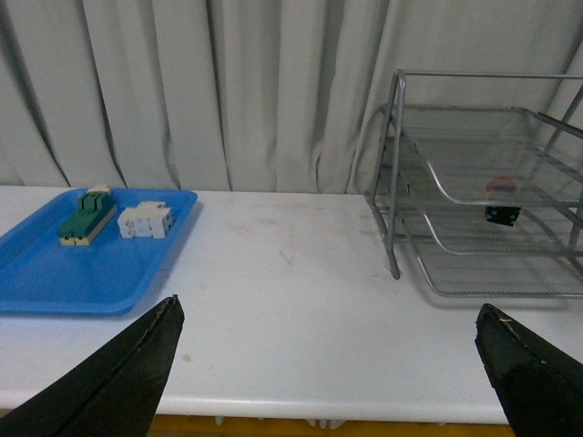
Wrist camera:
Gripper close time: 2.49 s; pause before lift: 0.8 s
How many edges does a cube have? Twelve edges
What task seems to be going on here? The gripper seems to be set up to move small items between the tray and the rack.
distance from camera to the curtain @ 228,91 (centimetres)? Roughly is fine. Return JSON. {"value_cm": 63}
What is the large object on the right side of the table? A wire rack
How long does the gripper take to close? The gripper takes 2.49 s to close.
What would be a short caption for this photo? Robot gripper facing a tabletop
